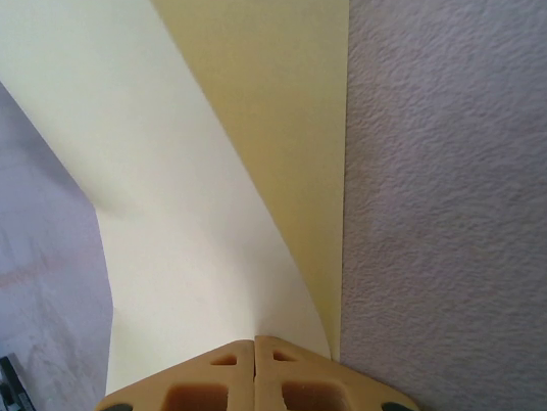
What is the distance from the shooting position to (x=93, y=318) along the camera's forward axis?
0.559 feet

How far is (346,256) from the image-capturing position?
0.203 ft

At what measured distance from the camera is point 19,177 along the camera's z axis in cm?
19.3

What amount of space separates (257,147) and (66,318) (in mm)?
186

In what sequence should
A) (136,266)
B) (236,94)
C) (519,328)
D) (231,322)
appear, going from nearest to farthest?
(519,328) < (236,94) < (231,322) < (136,266)

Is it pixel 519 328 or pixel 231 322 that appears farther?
pixel 231 322

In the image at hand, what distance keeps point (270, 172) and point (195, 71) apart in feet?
0.079

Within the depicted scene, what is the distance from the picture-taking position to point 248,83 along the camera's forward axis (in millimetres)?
65

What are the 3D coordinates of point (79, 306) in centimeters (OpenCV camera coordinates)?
(-9.0, 4.7, 18.1)

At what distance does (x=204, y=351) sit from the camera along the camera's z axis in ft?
0.346

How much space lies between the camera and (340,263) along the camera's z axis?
0.063 meters

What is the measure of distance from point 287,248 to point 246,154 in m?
0.018

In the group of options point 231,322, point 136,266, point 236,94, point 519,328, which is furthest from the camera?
point 136,266

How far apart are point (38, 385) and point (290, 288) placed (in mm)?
392

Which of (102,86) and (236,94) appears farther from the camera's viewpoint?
(102,86)

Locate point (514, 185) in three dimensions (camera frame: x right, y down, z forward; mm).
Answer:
(26, -2, 44)

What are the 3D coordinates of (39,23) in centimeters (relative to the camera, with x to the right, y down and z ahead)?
(-6.9, -5.4, 11.6)

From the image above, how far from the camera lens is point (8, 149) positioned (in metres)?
0.194

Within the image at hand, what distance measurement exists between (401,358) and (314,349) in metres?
0.018

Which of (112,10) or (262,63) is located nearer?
(262,63)

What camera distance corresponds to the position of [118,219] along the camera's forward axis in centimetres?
11.9

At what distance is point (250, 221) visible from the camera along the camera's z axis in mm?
75

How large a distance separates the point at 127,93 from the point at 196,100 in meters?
0.027
